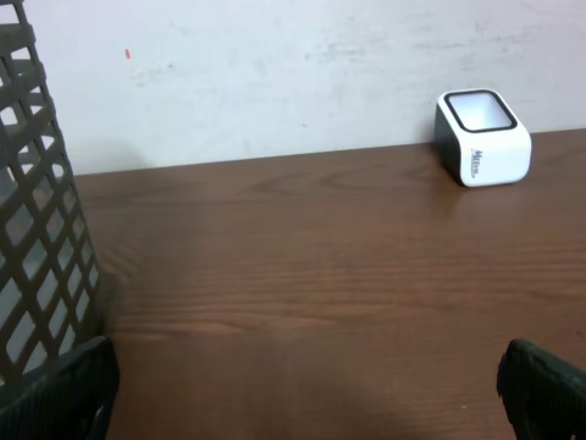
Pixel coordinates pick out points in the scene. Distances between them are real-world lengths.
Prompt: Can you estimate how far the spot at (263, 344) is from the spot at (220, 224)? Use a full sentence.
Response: The Euclidean distance from the spot at (220, 224) to the spot at (263, 344) measures 187 millimeters.

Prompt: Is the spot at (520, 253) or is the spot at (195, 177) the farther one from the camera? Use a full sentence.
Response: Comparing the spot at (520, 253) with the spot at (195, 177), the object at greater depth is the spot at (195, 177).

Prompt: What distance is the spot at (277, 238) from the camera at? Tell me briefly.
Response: The spot at (277, 238) sits 425 millimeters from the camera.

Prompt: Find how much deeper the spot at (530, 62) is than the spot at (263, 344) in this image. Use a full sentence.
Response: With the spot at (263, 344) set to zero depth, the spot at (530, 62) sits at 245 millimeters.

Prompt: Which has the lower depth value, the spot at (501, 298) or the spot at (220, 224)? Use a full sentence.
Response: Of the spot at (501, 298) and the spot at (220, 224), the lower depth value goes to the spot at (501, 298).

